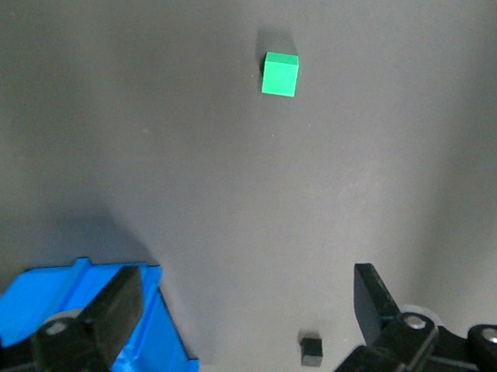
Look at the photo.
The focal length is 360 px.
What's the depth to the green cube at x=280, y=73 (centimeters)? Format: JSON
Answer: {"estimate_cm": 38.2}
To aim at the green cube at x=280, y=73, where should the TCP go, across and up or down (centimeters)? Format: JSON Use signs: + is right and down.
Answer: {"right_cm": 1.9, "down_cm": -12.4}
